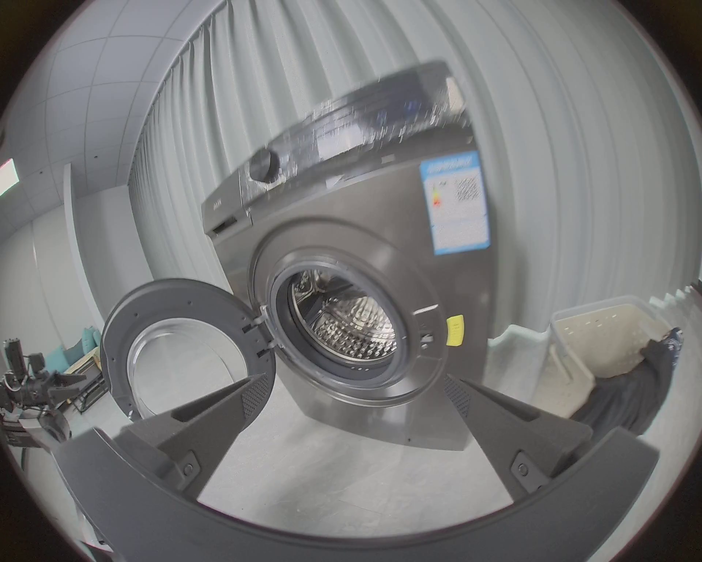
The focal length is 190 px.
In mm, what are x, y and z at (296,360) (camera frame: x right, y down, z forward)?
(-143, 209, 467)

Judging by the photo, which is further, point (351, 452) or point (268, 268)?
point (351, 452)

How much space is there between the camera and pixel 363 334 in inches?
24.24

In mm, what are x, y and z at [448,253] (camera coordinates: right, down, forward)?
(121, -34, 222)

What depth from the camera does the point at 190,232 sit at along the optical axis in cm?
134.9

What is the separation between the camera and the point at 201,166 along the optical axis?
100.3 centimetres

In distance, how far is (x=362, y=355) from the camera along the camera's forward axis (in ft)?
1.673

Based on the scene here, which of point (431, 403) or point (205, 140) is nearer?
point (431, 403)

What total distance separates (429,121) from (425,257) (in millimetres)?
162

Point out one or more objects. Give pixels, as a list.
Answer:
- basket (600, 340)

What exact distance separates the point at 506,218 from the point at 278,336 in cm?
85.9

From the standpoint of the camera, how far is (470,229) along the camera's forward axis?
20.0cm

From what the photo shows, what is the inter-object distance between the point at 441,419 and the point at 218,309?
1.870ft

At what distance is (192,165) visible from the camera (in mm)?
1027

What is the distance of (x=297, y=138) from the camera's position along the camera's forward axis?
0.236m

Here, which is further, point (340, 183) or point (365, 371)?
point (365, 371)

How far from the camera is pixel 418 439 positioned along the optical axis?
1.388ft

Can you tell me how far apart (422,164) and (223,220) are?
0.405 metres
